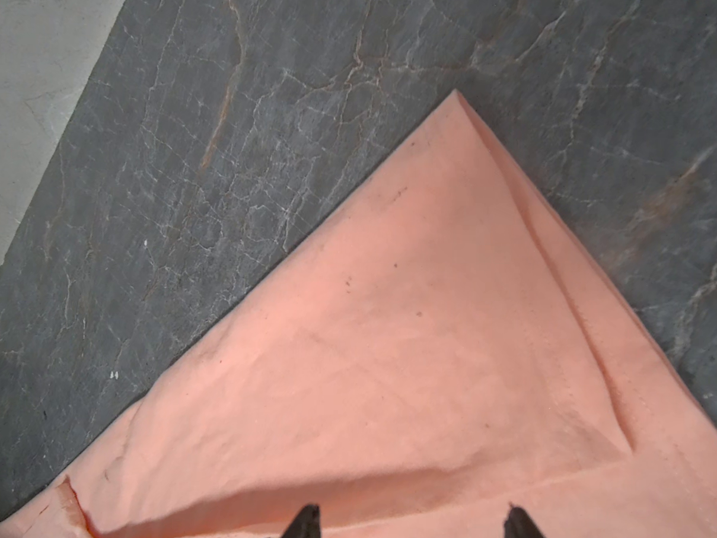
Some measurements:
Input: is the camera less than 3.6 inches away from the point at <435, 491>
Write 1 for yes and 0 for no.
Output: 0
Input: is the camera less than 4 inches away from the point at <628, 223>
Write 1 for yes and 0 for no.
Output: 0
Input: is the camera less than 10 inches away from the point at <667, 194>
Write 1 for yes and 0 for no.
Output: 1
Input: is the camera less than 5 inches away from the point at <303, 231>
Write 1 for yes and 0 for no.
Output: 0
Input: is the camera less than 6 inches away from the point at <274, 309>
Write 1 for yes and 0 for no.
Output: 0
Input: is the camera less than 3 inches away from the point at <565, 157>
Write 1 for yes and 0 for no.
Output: 0
